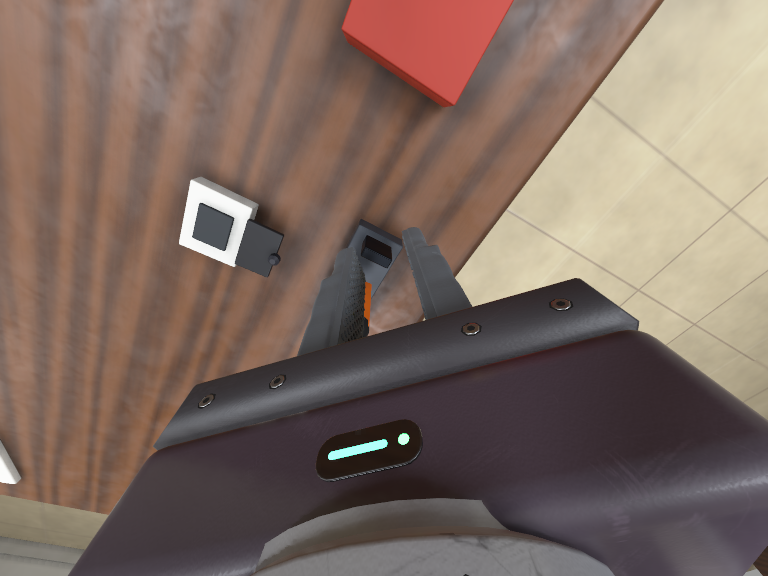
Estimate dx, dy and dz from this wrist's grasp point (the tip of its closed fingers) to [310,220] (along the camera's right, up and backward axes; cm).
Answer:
(-10.6, 7.8, -23.5)

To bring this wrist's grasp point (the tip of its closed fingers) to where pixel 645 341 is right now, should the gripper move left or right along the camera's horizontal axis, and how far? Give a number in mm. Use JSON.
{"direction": "right", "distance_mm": 47}

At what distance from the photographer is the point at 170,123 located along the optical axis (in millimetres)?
356

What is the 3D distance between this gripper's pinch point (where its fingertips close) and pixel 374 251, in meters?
0.182

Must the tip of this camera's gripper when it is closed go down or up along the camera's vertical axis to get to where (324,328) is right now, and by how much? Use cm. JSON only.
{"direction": "down", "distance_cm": 3.6}

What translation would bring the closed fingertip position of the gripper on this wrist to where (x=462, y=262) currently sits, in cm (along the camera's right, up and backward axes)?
(12.6, 2.0, -27.2)

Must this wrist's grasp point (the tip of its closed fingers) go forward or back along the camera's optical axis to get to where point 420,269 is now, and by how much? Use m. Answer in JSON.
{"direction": "back", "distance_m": 0.059}

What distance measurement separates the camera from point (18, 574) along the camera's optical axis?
8.983 ft

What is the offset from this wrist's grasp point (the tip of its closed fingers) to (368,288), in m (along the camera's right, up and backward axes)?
(-0.020, -0.022, -0.205)

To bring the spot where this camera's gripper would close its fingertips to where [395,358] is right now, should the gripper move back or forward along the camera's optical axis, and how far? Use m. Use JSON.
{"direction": "back", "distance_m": 0.117}

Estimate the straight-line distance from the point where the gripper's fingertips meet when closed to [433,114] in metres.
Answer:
0.263

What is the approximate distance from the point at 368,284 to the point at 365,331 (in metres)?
0.098

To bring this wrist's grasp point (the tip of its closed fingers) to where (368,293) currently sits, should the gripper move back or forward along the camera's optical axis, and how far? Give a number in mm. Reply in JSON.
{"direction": "forward", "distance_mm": 194}

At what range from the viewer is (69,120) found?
0.354 metres

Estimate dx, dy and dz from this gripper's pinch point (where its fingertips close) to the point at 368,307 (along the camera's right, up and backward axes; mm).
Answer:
(-18, -45, -167)

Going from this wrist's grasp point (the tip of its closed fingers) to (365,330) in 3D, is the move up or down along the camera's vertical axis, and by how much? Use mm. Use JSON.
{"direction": "down", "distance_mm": 68}

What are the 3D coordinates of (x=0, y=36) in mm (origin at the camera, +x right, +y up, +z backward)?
(-418, 274, -313)

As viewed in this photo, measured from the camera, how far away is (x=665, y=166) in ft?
3.717
